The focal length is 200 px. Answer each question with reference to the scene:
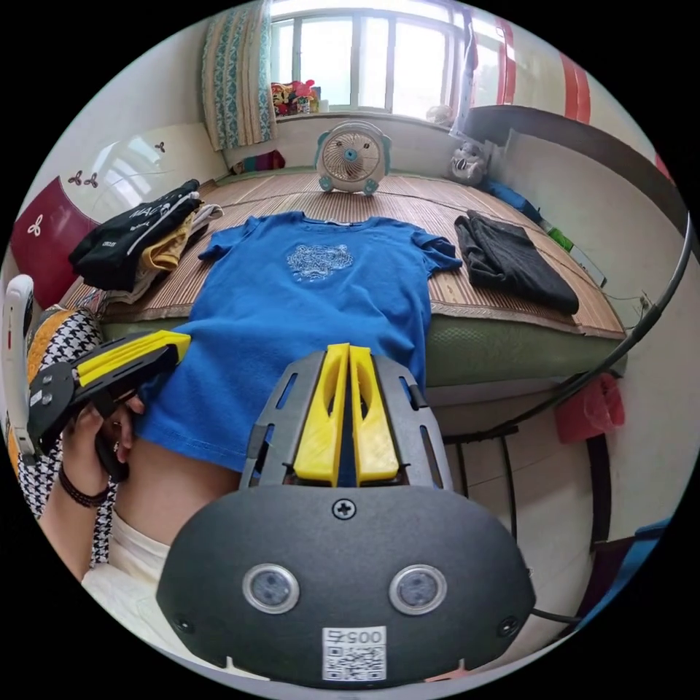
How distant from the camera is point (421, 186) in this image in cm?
95.8

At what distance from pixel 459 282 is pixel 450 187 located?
1.295 metres

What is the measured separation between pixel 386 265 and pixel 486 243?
30.8cm

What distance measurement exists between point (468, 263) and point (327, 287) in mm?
343

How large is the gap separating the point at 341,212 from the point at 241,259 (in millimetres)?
389

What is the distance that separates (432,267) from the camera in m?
0.411

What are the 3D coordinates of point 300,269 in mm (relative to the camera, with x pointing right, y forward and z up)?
(-106, 392, 172)

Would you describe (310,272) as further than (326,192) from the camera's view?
No

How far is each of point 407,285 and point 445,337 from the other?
0.394 ft

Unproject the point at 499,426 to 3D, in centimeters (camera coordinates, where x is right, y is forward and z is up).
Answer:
(54.6, 60.9, -27.3)

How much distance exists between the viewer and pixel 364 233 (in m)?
0.490

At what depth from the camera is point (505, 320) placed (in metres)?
0.347

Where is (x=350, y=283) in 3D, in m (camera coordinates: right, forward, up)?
(-0.003, 0.363, 0.129)

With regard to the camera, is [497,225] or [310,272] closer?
[310,272]

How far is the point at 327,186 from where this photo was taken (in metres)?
0.711

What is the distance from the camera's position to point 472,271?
38.3 cm

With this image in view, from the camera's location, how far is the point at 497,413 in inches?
31.39

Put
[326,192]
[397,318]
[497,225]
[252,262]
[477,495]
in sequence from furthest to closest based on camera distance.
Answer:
[326,192] → [477,495] → [497,225] → [252,262] → [397,318]

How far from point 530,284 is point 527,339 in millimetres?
134

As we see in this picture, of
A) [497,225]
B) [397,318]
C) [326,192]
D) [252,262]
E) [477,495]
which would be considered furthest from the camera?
[326,192]

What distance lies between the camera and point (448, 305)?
1.198 feet

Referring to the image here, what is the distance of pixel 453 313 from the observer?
0.356m

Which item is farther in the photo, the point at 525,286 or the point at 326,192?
the point at 326,192
